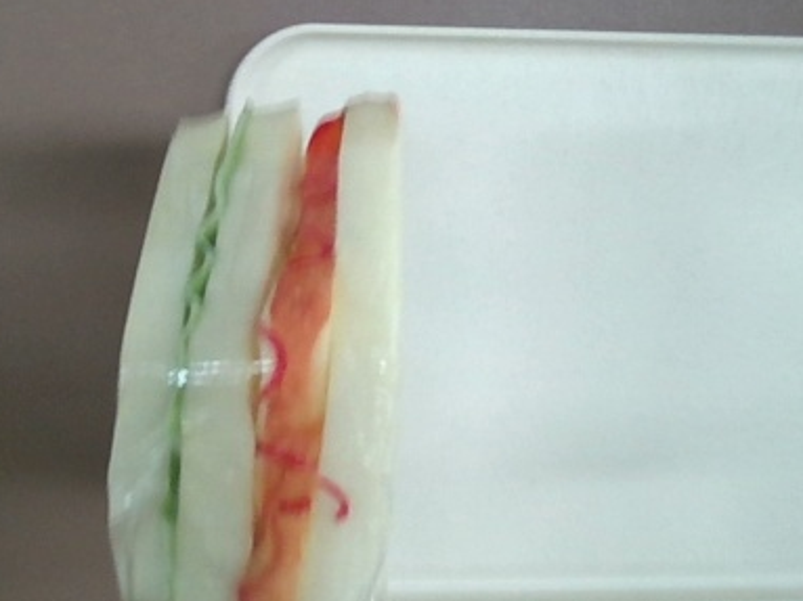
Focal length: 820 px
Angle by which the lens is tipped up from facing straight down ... 18°
